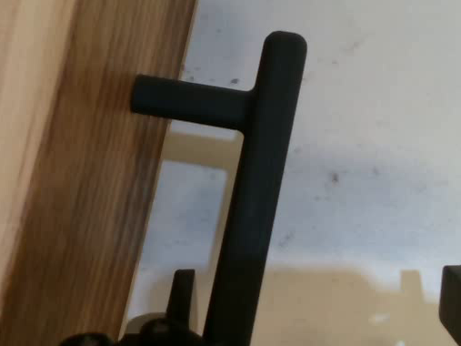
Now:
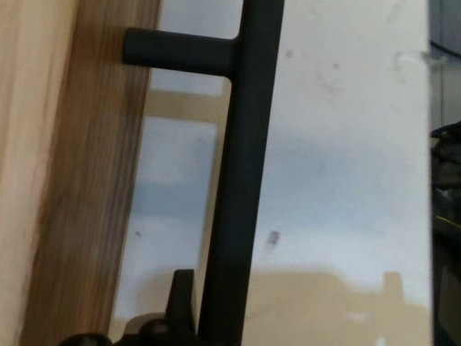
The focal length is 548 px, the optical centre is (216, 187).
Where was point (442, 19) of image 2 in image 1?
out of view
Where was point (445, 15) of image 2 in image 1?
out of view
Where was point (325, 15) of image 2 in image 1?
out of view
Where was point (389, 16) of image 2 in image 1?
out of view
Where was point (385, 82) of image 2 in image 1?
out of view
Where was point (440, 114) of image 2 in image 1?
out of view
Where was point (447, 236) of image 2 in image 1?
out of view
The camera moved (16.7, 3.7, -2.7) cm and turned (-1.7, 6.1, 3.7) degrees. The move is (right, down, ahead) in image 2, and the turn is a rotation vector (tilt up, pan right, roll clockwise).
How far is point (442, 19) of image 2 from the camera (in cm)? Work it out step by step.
Same point in image 1: out of view, so can't triangulate
Estimated depth ≈ 85.3 cm
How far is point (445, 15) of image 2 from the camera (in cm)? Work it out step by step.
Same point in image 1: out of view, so can't triangulate
Estimated depth ≈ 85.4 cm
